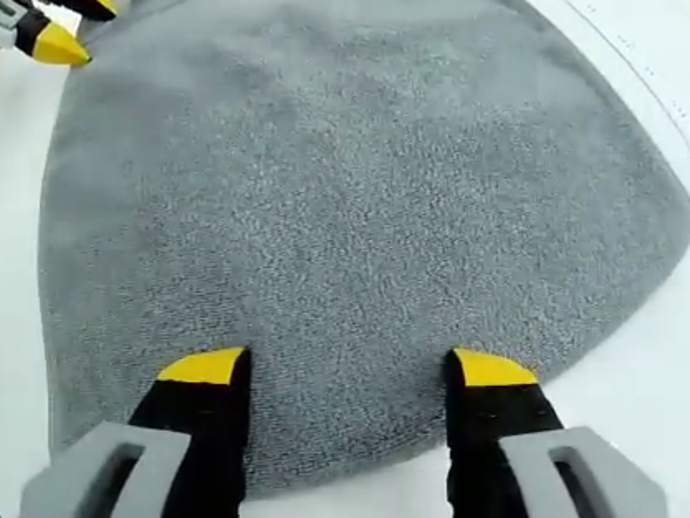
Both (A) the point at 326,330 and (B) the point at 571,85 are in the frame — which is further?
(B) the point at 571,85

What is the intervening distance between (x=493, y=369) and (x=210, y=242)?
116 millimetres

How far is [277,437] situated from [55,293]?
12.9 cm

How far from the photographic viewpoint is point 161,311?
0.428 ft

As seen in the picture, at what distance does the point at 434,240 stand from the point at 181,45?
0.195 meters

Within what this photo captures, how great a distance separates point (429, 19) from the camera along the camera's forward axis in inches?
7.16

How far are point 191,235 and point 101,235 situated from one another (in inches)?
2.01

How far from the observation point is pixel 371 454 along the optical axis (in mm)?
116

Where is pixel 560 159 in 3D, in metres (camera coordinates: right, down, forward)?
(0.114, -0.048, 0.154)

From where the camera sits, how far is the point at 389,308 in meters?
0.133

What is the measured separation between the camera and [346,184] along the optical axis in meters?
0.148

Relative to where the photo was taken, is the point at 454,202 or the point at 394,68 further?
the point at 394,68

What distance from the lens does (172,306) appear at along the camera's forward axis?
0.430ft

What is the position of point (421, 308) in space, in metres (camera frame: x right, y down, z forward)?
(0.029, 0.020, 0.133)

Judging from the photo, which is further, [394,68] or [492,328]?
[394,68]

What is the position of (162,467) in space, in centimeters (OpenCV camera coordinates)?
(-3.3, 4.2, 5.1)

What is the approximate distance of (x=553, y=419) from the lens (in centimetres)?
7.0

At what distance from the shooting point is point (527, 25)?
189mm

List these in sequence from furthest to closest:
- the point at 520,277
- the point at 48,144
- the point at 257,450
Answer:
the point at 48,144
the point at 520,277
the point at 257,450

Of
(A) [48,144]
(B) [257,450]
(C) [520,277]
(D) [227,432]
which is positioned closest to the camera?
(D) [227,432]

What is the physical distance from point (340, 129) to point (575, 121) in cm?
14.1

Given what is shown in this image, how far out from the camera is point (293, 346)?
12.7cm

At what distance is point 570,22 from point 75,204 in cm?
38.4
